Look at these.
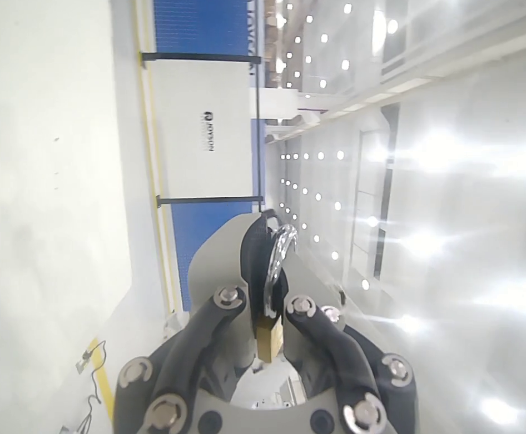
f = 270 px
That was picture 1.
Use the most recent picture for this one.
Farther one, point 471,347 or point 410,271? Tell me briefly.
Probably point 410,271.
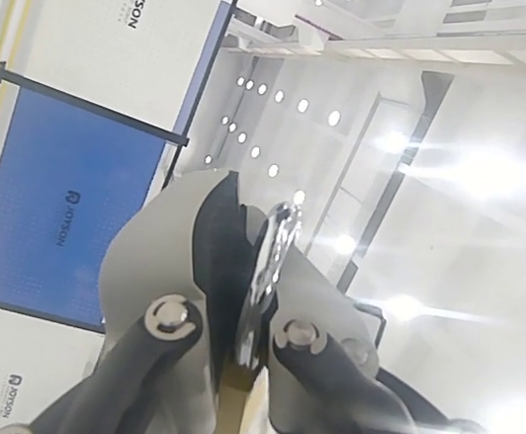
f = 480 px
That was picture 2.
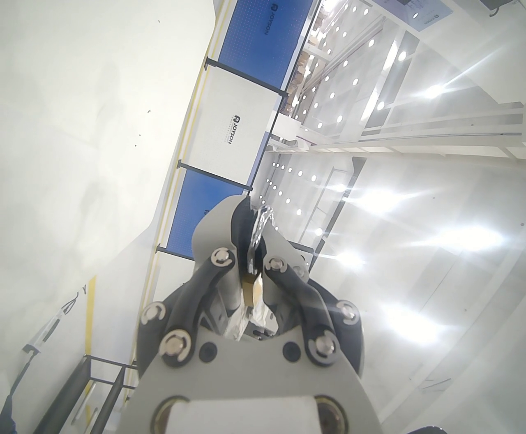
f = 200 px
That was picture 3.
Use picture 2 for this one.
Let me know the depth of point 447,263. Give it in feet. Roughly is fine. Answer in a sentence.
That's 18ft.
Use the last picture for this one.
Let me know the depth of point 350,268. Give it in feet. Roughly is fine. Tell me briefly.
About 16ft from the camera.
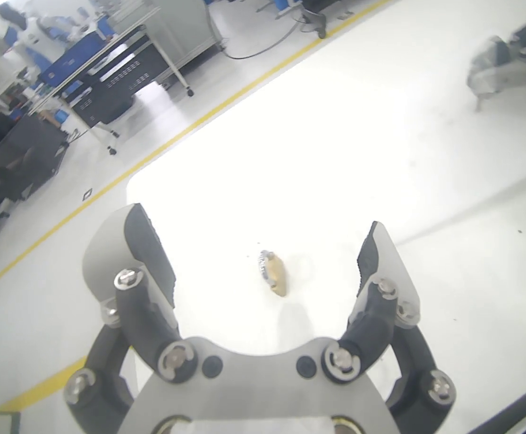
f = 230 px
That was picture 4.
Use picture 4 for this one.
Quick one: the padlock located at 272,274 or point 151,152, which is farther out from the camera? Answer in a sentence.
Point 151,152 is the farther one.
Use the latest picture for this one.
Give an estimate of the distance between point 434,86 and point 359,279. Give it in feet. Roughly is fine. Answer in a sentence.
It's about 1ft.
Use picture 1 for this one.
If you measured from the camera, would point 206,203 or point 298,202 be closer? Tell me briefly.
Looks like point 206,203.
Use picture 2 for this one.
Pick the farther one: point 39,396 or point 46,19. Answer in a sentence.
Point 39,396 is deeper.
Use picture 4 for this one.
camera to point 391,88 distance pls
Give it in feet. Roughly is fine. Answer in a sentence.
It's roughly 1ft from the lens.
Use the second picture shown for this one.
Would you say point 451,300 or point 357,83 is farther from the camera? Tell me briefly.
Point 357,83, I'd say.
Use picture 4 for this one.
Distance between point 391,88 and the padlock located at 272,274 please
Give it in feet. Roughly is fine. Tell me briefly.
roughly 1ft
